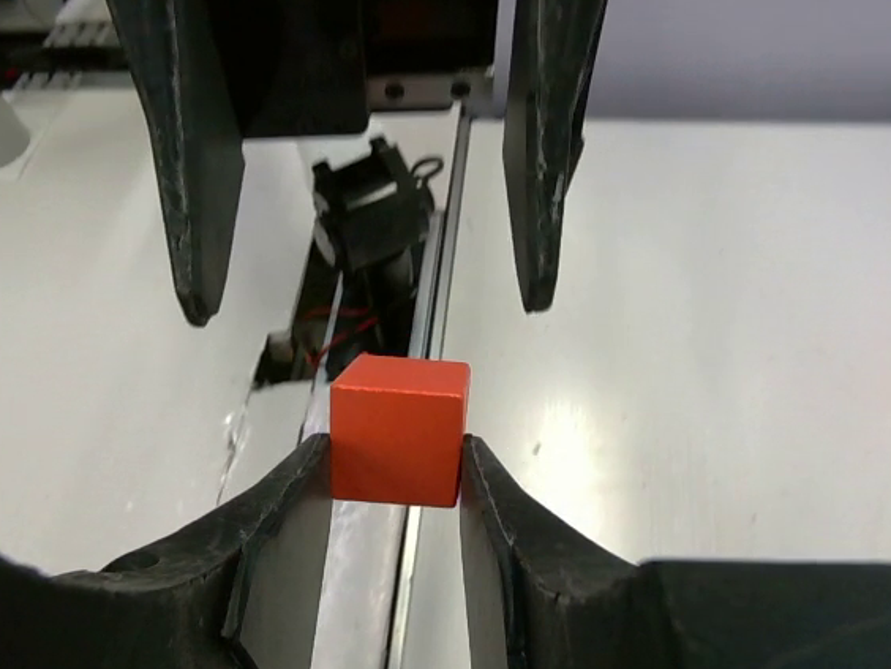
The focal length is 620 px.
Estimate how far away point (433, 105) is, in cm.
19.4
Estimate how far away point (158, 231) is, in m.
0.642
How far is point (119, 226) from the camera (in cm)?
65.1
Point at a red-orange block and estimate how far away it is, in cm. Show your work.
Pixel: (397, 421)
Opposite edges: (390, 501), (402, 358)
Size in pixels = √((402 − 390)² + (501 − 358)²) = 144 px
Actual size ≈ 3.5 cm
Distance from the camera = focal length × actual size / size in pixels = 620 × 3.5 / 144 = 15.1 cm
